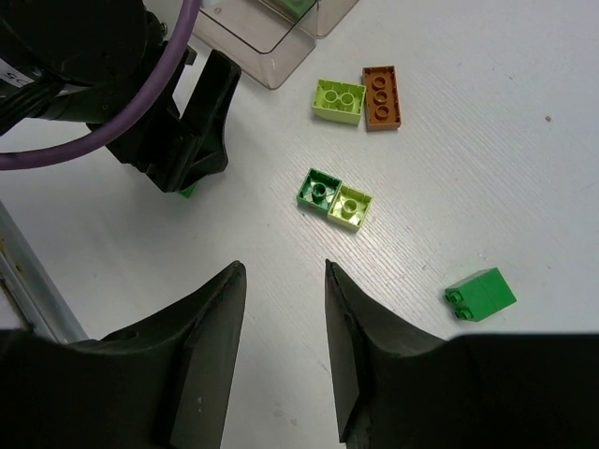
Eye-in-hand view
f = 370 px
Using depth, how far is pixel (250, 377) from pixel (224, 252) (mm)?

117

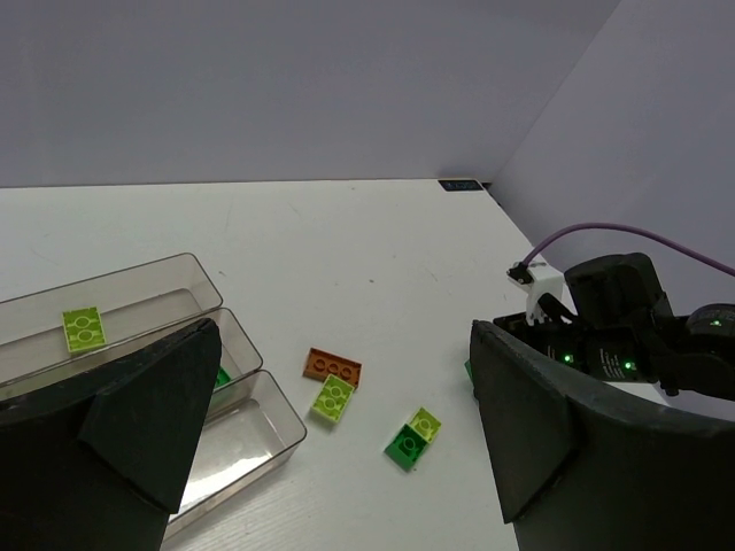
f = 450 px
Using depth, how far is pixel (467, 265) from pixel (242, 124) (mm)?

410

